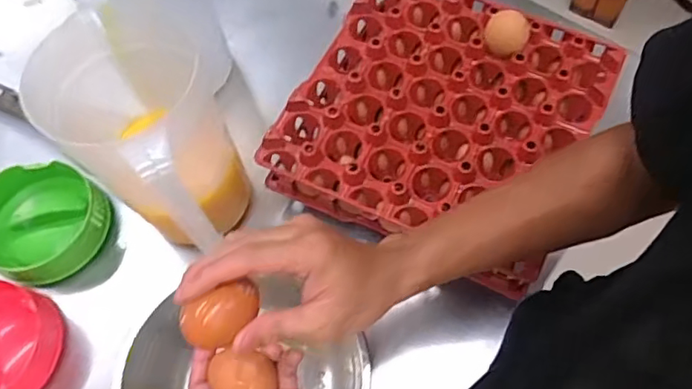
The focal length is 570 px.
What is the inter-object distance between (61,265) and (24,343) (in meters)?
0.085

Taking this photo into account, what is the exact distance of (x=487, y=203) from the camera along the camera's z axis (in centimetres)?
40.2

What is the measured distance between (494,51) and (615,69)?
0.402 feet

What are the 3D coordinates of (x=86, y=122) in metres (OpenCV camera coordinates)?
(-0.292, -0.081, 0.670)

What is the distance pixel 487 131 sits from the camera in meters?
0.545

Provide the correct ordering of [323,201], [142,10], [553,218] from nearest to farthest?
[553,218] → [142,10] → [323,201]

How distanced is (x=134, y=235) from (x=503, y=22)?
1.512 feet

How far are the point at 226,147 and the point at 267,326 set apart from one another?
0.821ft

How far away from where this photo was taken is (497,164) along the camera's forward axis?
555 mm

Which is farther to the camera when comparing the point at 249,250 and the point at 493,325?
the point at 493,325

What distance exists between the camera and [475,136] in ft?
1.788

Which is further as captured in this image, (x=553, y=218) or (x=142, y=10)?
(x=142, y=10)

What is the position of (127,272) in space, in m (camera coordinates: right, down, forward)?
(-0.236, 0.086, 0.631)

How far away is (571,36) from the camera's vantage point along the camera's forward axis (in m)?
0.607

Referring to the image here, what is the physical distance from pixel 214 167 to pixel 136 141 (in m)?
0.113

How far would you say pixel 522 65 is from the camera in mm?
575

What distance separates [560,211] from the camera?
39.5 cm

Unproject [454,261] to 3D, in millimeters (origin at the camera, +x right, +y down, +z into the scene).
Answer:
(76, 47, 390)

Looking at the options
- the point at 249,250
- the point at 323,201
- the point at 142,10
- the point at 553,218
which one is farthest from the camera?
the point at 323,201

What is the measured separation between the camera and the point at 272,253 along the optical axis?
1.094 feet

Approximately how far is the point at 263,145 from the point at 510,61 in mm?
264

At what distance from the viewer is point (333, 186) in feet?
1.810

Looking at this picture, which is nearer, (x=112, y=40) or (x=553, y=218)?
(x=553, y=218)
